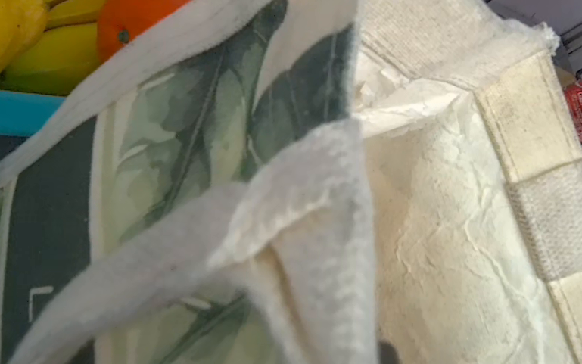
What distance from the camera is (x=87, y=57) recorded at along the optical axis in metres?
0.268

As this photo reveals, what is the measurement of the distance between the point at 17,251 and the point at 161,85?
89mm

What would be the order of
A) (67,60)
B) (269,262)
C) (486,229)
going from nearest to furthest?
(269,262), (486,229), (67,60)

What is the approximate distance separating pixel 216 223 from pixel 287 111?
0.022 m

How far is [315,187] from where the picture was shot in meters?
0.079

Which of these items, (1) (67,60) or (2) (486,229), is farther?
(1) (67,60)

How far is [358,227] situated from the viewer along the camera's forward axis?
0.076 metres

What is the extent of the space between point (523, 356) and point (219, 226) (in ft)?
0.456

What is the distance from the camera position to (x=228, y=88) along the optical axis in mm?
117

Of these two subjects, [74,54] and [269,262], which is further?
[74,54]

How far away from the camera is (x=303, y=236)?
0.263 feet

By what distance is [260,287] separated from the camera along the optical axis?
0.272ft

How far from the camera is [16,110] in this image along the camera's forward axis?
0.214 metres

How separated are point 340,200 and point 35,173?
145 millimetres

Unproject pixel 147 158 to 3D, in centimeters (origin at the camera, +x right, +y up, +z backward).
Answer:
(-3.7, 0.7, -14.1)

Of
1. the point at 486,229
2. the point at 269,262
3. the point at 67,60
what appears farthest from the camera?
the point at 67,60

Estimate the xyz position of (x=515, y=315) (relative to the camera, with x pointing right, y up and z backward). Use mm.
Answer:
(80, -43, -183)

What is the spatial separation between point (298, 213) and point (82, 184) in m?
0.104

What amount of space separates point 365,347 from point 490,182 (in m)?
0.127

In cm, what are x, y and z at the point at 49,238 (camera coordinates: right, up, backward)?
(-7.5, -1.5, -17.4)

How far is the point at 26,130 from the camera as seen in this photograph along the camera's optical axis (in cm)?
21.5

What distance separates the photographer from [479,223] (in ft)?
0.598
